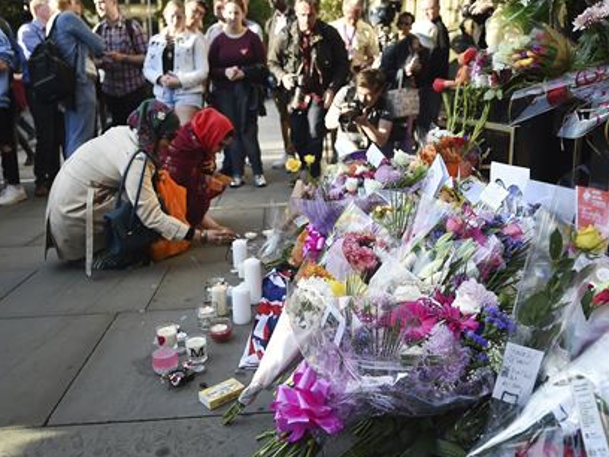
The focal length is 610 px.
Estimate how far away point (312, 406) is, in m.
1.715
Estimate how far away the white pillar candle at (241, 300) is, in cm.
333.4
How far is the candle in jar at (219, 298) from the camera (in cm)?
342.2
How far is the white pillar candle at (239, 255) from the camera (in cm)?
412.1
